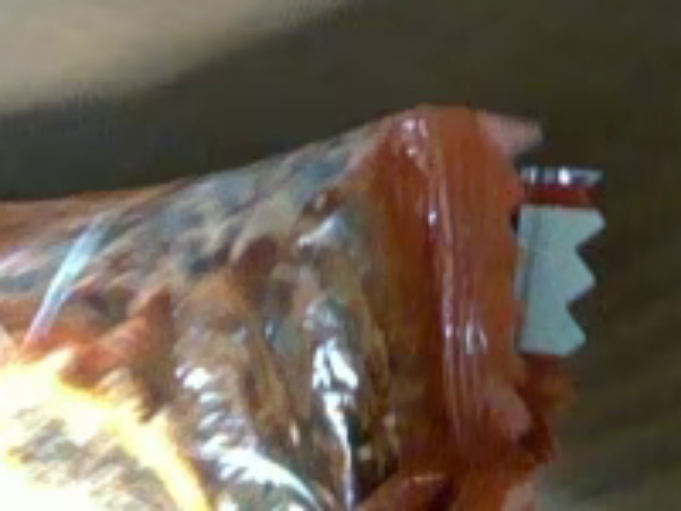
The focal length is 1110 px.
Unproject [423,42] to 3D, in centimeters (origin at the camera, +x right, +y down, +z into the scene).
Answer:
(0.8, -2.0, 10.6)

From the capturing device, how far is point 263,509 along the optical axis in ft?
0.33

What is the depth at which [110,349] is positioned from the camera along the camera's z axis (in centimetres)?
11.5

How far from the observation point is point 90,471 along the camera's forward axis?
121mm

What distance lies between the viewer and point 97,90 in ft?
0.44

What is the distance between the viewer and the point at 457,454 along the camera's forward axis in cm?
8.9

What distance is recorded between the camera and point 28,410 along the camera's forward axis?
0.13 meters

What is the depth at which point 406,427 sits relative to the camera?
0.292ft

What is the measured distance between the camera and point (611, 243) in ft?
0.33

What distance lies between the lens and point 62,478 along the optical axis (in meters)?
0.12
